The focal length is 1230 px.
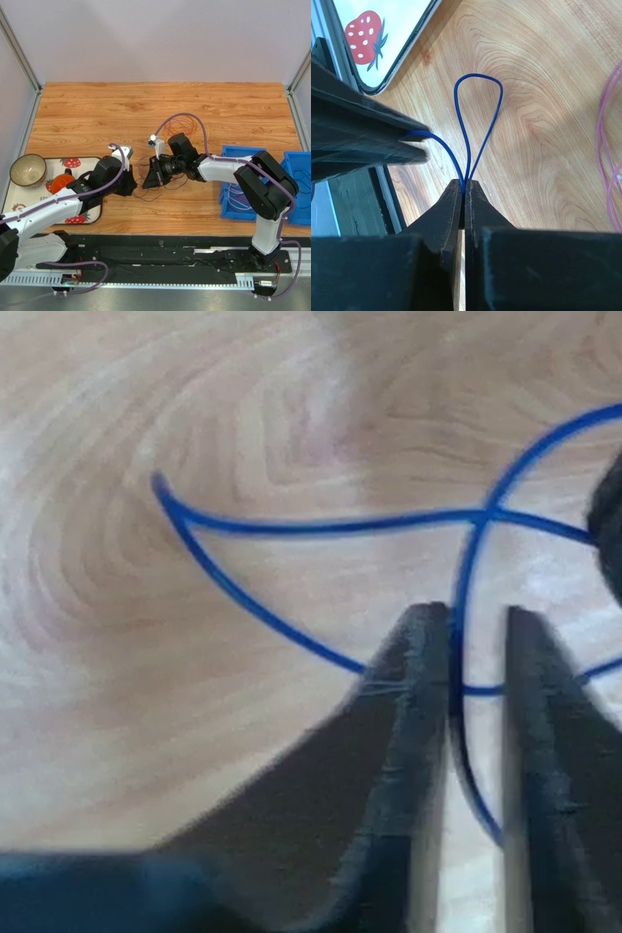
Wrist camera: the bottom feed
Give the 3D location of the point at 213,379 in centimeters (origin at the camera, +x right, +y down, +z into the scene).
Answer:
(-1.6, -4.0, 20.4)

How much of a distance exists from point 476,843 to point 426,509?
0.202ft

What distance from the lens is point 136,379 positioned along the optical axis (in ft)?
0.663

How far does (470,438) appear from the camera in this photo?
21.3 cm

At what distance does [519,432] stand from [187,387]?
58 millimetres

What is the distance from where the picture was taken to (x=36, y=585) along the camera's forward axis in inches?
8.08

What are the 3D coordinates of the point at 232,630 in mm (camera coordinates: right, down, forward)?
(-12, 1, 212)

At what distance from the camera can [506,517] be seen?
0.214 metres

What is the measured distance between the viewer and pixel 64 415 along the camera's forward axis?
20.1cm

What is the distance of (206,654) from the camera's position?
0.212 meters

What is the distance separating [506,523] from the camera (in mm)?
216

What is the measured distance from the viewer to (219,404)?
8.07 inches

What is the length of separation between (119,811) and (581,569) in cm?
9.0

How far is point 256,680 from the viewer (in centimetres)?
21.4

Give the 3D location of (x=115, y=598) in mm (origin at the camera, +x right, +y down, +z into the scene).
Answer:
(-31, -4, 208)
